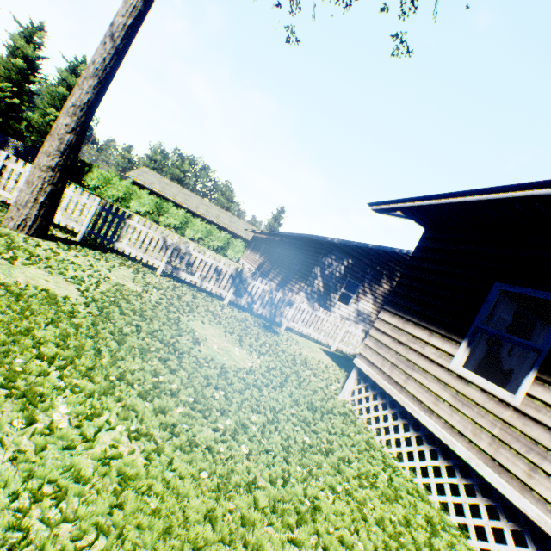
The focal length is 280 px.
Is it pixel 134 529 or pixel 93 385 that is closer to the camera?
pixel 134 529

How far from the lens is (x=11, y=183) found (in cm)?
779

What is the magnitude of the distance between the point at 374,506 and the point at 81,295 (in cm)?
541

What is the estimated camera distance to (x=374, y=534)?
296 cm

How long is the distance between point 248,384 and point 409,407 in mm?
2820

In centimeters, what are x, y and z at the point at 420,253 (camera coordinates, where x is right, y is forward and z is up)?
(328, 624, 50)

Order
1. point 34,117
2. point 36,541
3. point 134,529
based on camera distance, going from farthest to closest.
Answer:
point 34,117
point 134,529
point 36,541

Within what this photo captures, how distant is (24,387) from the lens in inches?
97.7

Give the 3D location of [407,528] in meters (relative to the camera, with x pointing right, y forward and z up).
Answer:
(1.58, 3.30, -3.03)

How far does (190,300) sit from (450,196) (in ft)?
21.8

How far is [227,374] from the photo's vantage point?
4719mm

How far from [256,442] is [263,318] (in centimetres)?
746

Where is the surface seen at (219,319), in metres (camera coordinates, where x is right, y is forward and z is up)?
(-1.53, 7.58, -1.22)

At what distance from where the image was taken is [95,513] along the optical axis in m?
1.87

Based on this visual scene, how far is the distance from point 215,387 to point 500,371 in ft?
26.7

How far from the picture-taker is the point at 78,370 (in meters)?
2.98

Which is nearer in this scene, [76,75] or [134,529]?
[134,529]

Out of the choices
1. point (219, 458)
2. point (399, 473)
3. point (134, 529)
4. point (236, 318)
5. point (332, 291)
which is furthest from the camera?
point (332, 291)

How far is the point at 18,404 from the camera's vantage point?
2.32m

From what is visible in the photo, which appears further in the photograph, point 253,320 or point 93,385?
point 253,320

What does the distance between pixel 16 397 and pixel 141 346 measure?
5.94ft

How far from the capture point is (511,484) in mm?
3334

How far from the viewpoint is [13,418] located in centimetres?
221
